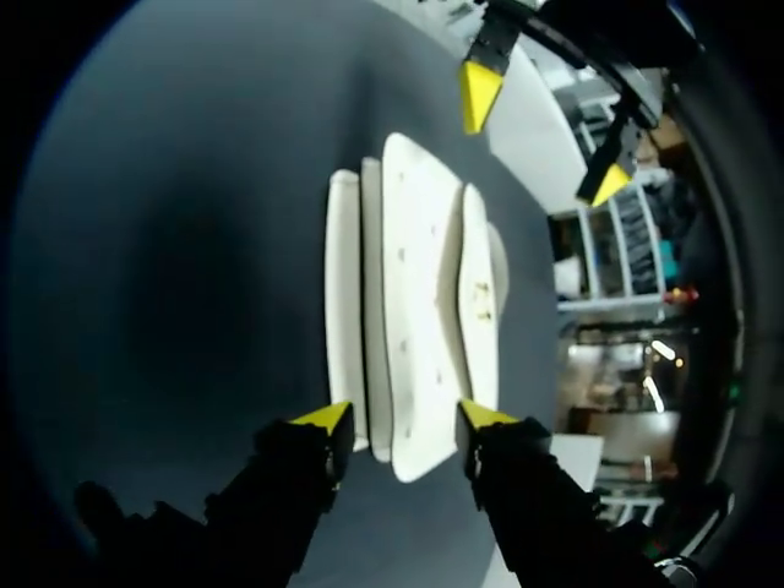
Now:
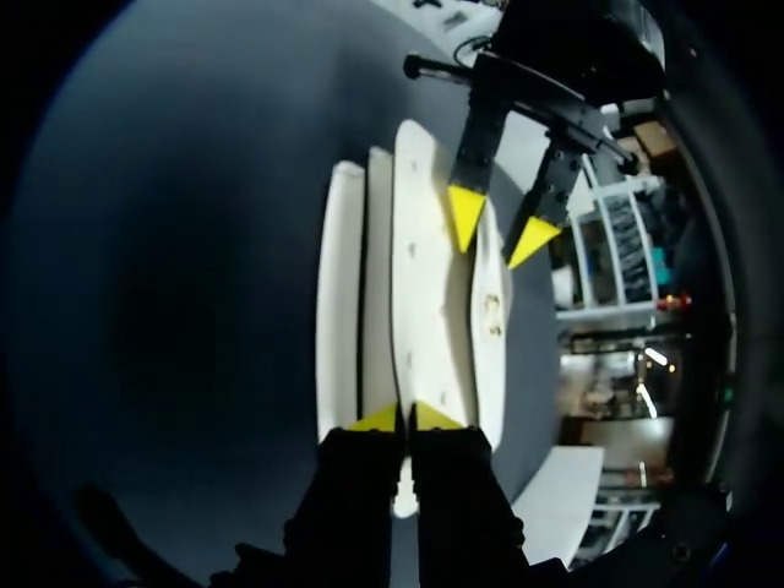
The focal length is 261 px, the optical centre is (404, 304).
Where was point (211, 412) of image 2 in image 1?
[236, 386]
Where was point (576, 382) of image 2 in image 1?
[583, 373]
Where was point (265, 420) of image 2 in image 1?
[282, 393]
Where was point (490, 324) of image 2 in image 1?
[479, 310]
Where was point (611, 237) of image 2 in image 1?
[619, 229]
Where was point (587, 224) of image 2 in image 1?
[595, 215]
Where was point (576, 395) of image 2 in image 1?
[583, 386]
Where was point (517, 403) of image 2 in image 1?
[515, 389]
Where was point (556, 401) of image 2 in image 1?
[560, 390]
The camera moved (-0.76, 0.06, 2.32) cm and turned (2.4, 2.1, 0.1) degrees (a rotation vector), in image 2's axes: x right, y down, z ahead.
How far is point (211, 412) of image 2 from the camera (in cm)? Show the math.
In image 1: (236, 386)
Lens distortion: too large to triangulate
Depth ≈ 8.7 cm
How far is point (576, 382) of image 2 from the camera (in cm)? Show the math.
In image 1: (583, 373)
Lens distortion: too large to triangulate
Depth ≈ 314.1 cm
